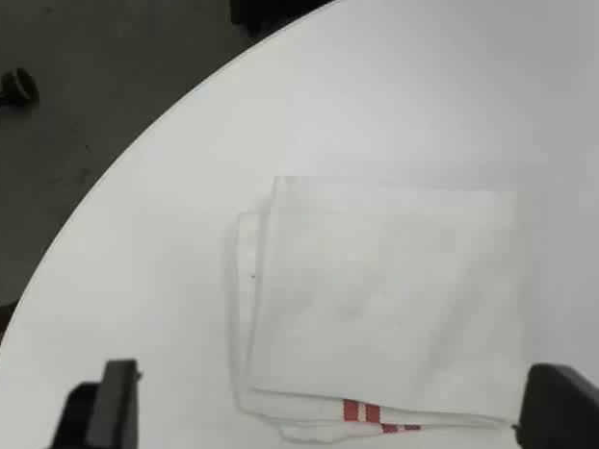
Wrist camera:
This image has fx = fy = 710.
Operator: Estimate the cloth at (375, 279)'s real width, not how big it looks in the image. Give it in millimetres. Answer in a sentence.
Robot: I'd put it at 183 mm.
